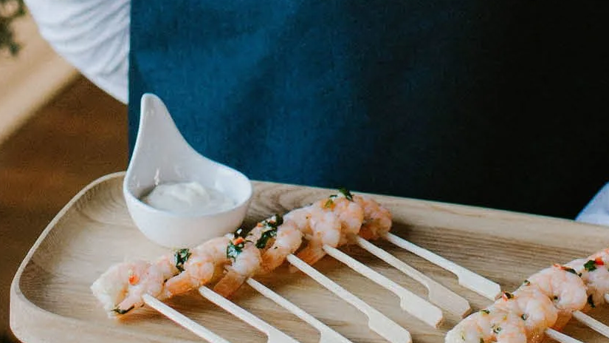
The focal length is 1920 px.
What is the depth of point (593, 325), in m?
1.02
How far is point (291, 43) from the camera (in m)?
1.17
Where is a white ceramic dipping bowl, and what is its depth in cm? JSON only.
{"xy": [179, 168], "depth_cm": 116.1}
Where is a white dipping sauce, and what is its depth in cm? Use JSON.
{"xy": [186, 197], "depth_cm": 112.8}
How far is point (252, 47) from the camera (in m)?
1.19
